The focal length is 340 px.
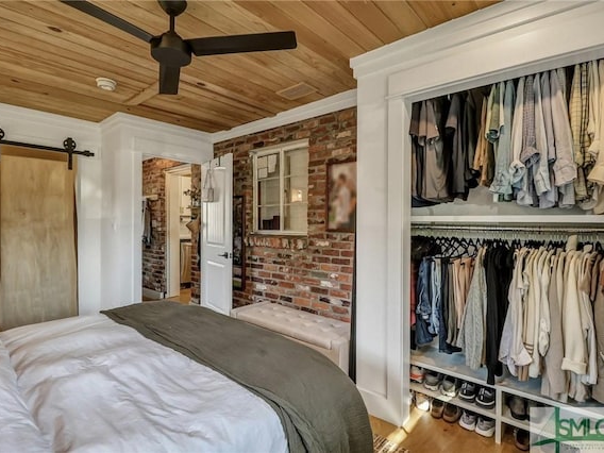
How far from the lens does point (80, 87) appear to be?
109 inches

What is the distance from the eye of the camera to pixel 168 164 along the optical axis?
5.42 meters

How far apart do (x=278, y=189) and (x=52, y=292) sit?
250 cm

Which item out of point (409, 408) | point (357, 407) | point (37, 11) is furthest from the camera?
point (409, 408)

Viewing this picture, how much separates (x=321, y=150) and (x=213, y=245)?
1.74m

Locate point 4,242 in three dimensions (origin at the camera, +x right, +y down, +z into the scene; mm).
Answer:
(-2755, 153, 3082)

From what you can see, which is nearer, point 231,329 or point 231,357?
point 231,357

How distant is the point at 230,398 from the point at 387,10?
1.96 meters

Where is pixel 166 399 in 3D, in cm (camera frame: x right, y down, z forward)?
(-47, 60, 116)

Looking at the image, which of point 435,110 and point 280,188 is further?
point 280,188

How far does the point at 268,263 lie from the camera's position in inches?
145

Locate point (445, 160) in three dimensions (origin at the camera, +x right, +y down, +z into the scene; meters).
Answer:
(0.93, -0.43, 2.18)

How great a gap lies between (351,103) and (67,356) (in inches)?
104

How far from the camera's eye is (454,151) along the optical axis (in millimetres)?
2131

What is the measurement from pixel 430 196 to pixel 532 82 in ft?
2.61

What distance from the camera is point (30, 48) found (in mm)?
2149

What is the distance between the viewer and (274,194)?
12.2ft

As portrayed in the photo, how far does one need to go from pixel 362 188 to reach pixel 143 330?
1598 millimetres

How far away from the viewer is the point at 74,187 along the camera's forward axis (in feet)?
11.8

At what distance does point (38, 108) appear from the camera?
3.32 m

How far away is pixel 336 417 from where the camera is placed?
131 cm

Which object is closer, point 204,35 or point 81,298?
point 204,35

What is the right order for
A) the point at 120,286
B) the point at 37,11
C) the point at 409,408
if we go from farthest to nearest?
the point at 120,286 > the point at 409,408 > the point at 37,11
